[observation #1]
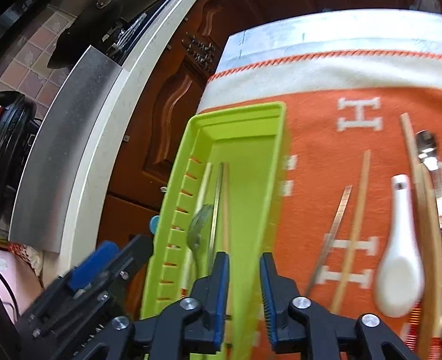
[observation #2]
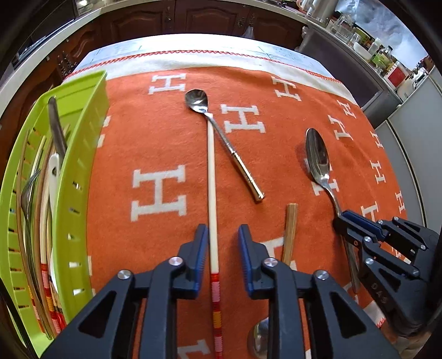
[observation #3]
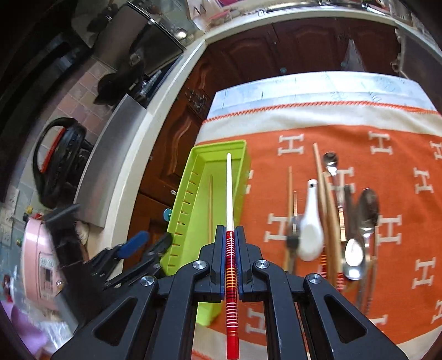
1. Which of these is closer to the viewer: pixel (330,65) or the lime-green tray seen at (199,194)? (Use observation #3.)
the lime-green tray seen at (199,194)
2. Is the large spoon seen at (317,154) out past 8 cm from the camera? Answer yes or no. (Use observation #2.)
yes
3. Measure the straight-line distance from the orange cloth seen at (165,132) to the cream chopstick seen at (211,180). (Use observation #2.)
6.7 cm
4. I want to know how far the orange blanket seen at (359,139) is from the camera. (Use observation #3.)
22.2 cm
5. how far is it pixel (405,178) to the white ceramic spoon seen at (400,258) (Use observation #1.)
7.4 cm
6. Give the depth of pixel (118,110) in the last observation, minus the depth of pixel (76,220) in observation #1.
8.7 cm
